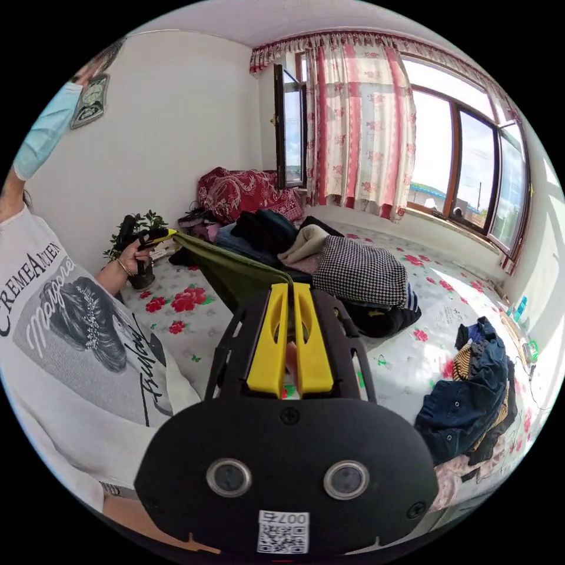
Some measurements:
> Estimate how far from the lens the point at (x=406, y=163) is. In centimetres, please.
110.0 centimetres
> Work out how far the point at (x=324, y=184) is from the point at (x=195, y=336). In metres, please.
1.870 metres
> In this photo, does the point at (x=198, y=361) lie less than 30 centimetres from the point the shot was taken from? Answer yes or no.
no
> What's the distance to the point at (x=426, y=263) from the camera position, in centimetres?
123.3 centimetres
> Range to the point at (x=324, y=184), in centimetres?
160.7 centimetres
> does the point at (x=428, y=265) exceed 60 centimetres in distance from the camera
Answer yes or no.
yes
